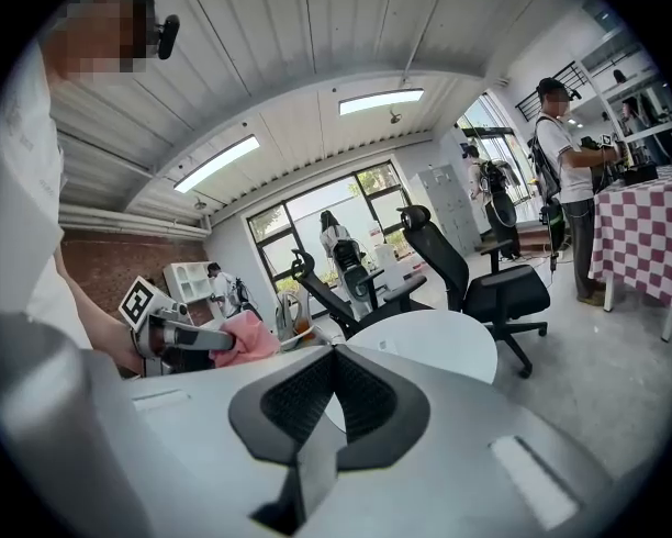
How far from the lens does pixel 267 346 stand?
22.5cm

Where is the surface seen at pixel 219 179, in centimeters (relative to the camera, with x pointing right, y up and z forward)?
(-201.6, 152.9, 227.7)

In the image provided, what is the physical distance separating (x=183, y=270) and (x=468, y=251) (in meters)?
5.539

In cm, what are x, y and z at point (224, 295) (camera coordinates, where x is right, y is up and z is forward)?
(-190.4, -47.0, 250.9)

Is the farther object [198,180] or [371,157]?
[371,157]

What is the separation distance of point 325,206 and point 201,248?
3117 mm

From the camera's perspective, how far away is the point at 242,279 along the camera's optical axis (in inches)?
135.95

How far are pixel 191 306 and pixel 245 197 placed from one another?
8.156 feet

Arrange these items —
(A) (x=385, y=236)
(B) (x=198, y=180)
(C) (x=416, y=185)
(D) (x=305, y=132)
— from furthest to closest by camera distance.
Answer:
(A) (x=385, y=236) → (C) (x=416, y=185) → (D) (x=305, y=132) → (B) (x=198, y=180)

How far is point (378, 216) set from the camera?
361.1 cm

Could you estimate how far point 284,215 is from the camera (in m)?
3.612

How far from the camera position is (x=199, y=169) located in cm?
145.9

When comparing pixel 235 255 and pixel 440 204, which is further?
pixel 235 255

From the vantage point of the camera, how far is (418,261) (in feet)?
10.249

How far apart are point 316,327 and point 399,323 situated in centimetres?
84.8

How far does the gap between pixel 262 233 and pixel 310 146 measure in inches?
84.69

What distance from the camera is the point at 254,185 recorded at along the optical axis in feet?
9.810

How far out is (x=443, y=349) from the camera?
0.369 metres

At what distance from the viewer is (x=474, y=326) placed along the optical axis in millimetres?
372

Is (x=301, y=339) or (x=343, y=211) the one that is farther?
(x=343, y=211)

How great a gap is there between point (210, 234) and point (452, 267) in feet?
14.636

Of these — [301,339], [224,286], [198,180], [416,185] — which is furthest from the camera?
[416,185]

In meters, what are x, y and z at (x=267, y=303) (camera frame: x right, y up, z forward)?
(-1.522, -0.774, 3.490)
